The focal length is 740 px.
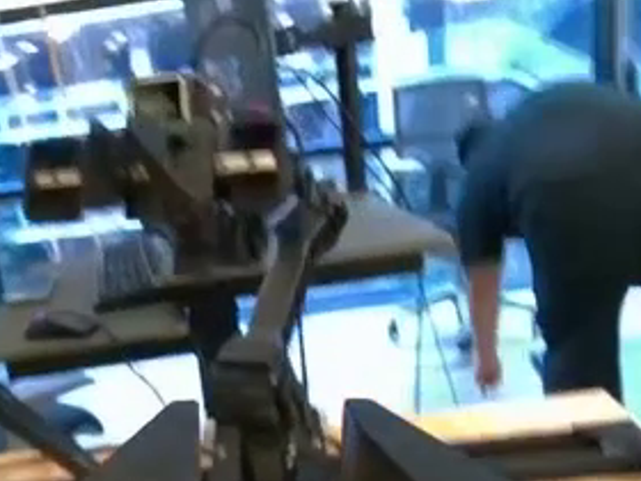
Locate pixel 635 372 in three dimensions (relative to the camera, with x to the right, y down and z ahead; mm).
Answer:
(1241, 535, 3143)

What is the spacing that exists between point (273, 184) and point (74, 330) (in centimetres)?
75.0

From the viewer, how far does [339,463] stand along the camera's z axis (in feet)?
2.489

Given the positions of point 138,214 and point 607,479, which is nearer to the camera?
point 138,214

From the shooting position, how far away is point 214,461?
31.10 inches

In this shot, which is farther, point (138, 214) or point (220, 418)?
point (220, 418)

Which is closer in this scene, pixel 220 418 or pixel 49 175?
pixel 49 175

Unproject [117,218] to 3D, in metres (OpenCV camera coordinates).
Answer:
(-0.139, -0.015, 0.497)

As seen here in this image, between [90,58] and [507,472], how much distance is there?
345.2 centimetres

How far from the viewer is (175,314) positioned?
1.215m

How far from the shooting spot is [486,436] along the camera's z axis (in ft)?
2.697

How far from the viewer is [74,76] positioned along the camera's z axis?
373.0 centimetres

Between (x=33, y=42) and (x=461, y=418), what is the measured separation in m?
3.466

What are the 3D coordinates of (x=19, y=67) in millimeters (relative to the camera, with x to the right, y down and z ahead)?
(-1549, -894, 3711)

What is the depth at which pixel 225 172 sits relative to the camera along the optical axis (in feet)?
1.625

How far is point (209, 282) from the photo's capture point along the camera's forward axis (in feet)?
3.874

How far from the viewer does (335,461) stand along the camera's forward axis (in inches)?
29.98

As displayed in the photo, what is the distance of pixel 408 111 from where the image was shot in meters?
3.827

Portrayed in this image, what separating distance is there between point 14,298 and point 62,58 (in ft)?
8.740

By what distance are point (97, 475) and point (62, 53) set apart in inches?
156.40

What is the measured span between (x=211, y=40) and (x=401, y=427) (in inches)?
54.63
